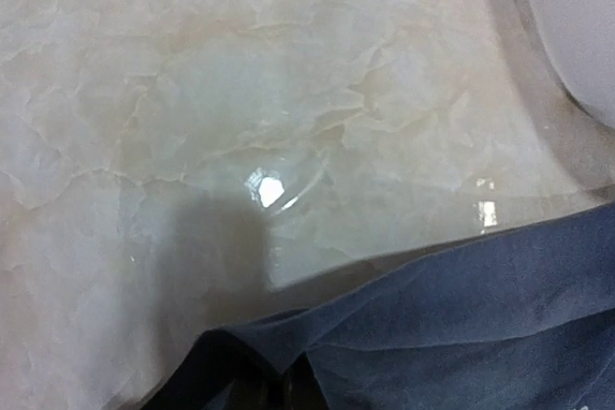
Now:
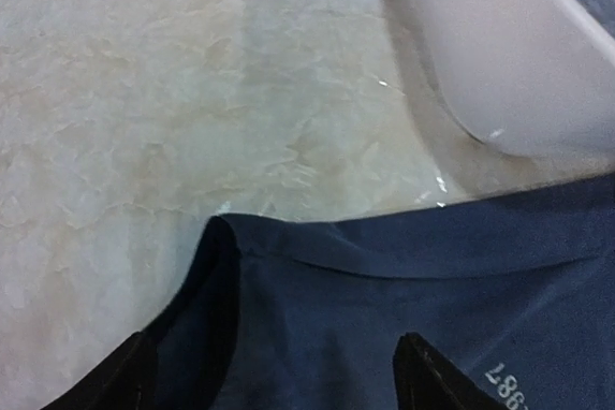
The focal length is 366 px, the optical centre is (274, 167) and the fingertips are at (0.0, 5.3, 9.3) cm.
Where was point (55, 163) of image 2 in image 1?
[0, 110]
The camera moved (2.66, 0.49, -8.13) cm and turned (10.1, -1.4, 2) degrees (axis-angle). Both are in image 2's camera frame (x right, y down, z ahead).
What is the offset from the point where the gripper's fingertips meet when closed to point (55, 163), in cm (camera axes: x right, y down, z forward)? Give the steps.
Match in image 1: (0, 110)
Lens distortion: too large to triangulate
Depth by eye ~ 22.5 cm
Right of the camera ~ -15.3 cm
Down from the camera ~ -0.3 cm
From the fingertips = (right, down, depth) - fingertips = (-15.3, -0.3, 22.5) - (0.0, 5.3, 9.3) = (-15.3, -5.6, 13.2) cm
Would the fingertips close on that exact spot? no
